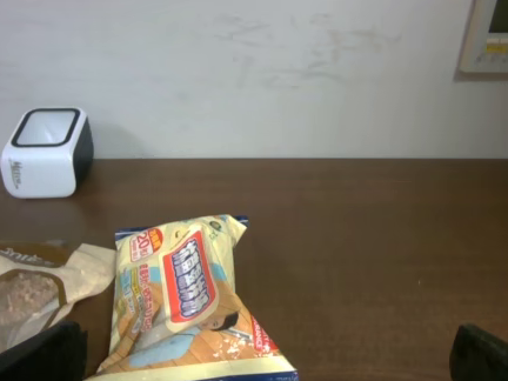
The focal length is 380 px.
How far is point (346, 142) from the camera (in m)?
0.65
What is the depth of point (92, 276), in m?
0.35
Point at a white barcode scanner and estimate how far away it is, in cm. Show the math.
Location: (47, 155)
Endpoints: (2, 153), (93, 153)
Apparent span = 93 − 2 = 91 px
Actual span ≈ 11.7 cm
Distance from the camera = focal length × actual span / apparent span = 380 × 11.7 / 91 = 48.9 cm
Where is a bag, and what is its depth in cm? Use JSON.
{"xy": [193, 351], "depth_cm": 23.4}
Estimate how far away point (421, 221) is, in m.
0.48
